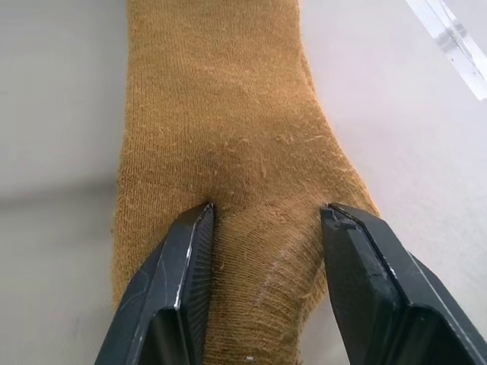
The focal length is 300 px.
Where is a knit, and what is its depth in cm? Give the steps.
Position in the image: (227, 128)
Endpoints: (118, 175), (365, 188)
Size in pixels = sqrt((365 - 118)^2 + (188 - 175)^2) = 247 px
Real size ≈ 8.5 cm
Depth = focal length * real size / size in pixels = 300 * 8.5 / 247 = 10.3 cm
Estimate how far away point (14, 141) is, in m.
0.094
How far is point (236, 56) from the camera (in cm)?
11.5
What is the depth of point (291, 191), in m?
0.100
